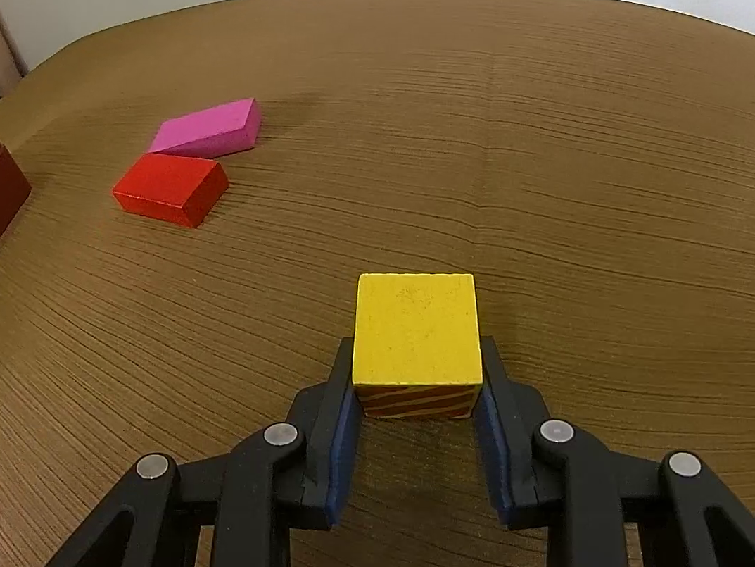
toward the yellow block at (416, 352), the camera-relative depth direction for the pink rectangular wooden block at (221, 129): closer
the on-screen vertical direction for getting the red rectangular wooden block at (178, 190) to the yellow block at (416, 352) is down
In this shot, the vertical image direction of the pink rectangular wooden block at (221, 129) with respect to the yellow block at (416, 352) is up.
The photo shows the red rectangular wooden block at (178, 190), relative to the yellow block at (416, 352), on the left.
